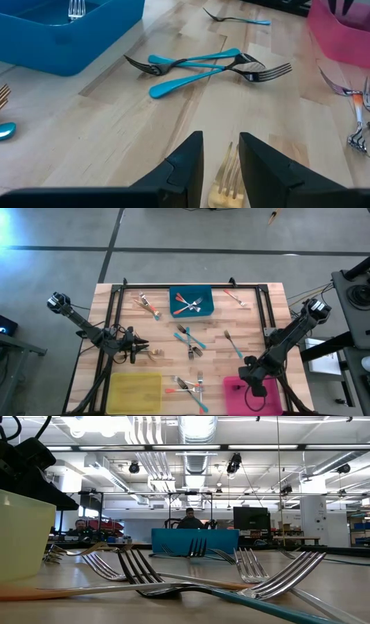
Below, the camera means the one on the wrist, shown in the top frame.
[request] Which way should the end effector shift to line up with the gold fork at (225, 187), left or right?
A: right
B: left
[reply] A
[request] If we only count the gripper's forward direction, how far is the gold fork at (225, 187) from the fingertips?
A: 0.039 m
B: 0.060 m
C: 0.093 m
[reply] B
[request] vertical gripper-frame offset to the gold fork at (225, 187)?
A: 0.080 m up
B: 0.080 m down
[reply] B
